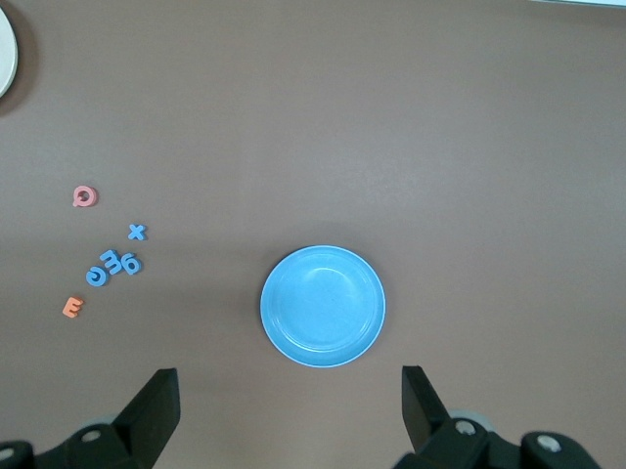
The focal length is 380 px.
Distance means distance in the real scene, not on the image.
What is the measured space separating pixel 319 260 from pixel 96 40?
0.493 m

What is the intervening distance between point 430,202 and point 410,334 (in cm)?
22.0

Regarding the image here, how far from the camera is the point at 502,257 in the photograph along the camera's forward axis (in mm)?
616

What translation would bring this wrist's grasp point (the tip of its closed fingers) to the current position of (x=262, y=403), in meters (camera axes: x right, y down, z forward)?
(-0.078, 0.221, 0.470)

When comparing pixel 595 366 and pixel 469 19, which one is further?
pixel 595 366

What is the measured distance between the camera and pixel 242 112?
0.597 m

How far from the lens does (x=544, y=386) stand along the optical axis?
2.080 feet

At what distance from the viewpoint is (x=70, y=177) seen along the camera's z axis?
1.979 feet

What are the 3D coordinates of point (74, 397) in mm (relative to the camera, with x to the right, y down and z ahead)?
(-405, 272, 631)

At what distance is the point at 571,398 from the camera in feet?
2.086

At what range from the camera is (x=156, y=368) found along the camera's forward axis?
62.8 cm

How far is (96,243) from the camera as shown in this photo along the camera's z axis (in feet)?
2.006

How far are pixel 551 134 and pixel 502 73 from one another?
12.5 cm

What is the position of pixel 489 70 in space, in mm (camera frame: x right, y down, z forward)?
(276, -262, 594)

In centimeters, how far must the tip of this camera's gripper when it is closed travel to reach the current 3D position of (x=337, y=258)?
44.9

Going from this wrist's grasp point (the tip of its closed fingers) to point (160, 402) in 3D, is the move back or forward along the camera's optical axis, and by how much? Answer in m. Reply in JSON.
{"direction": "back", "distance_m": 0.034}

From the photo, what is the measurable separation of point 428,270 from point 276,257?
0.250 meters

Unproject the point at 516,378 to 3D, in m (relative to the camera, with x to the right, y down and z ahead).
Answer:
(0.340, 0.241, 0.633)

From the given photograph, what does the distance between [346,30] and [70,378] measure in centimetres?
72.6

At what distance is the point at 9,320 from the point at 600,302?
98.1cm

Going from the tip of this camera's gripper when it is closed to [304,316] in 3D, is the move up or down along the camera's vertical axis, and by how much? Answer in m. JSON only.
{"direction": "down", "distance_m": 0.071}

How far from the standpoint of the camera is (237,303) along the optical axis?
2.036 feet

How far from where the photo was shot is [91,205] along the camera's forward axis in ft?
1.991
